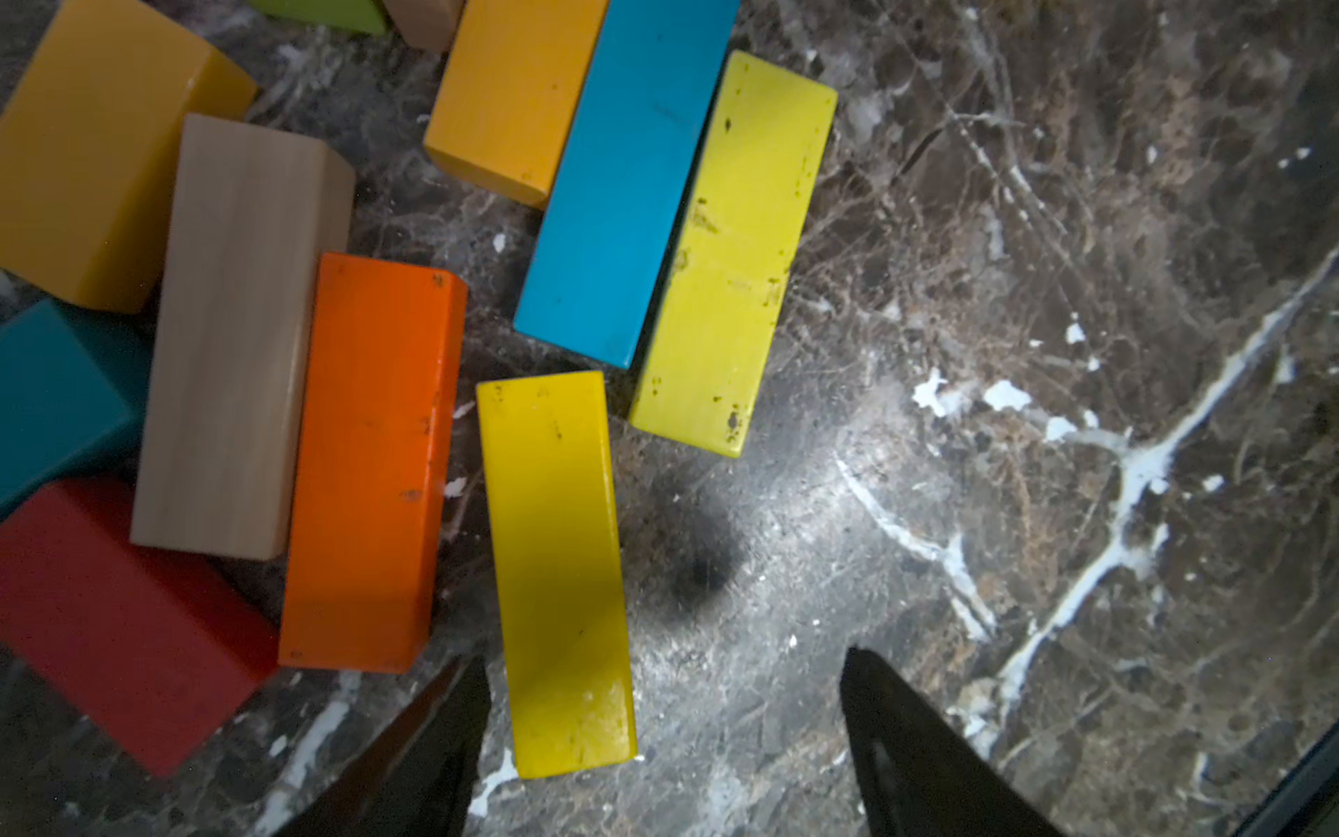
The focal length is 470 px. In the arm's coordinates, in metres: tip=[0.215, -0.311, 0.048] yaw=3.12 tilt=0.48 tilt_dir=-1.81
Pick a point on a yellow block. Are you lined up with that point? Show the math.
Yellow block: pixel (557, 566)
Going straight down, the gripper lands at: (643, 599)
Offset right in the image ~ -0.022 m
Offset up in the image ~ 0.015 m
Image right, in the arm's axes = (cos(yaw), sin(yaw)) = (cos(3.12), sin(3.12)) = (-1.000, 0.022)
Image up, in the arm's axes = (-sin(yaw), cos(yaw)) = (-0.022, -1.000)
Move = offset right * image right + offset up * image up = -0.022 * (-1.000, 0.022) + 0.015 * (-0.022, -1.000) = (0.022, -0.015) m
New position = tip + move = (0.215, -0.311) + (0.022, -0.015) = (0.237, -0.326) m
Distance to move = sqrt(0.022**2 + (-0.015)**2) = 0.027 m
Lined up (within 0.02 m)? 0.027 >= 0.02, so no
